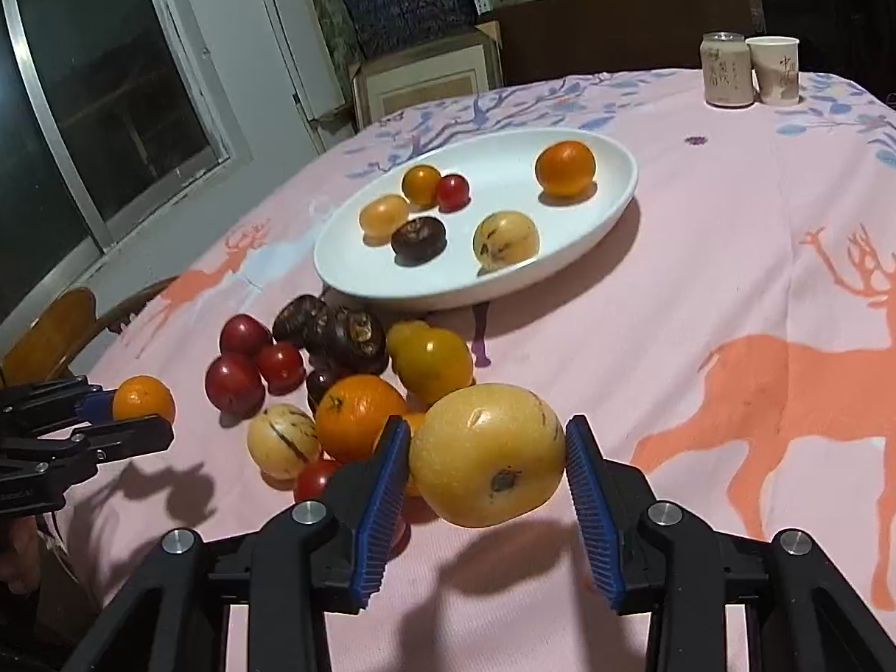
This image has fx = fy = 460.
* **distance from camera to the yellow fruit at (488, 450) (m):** 0.110
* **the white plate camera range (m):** 0.429
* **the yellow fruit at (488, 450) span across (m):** 0.042
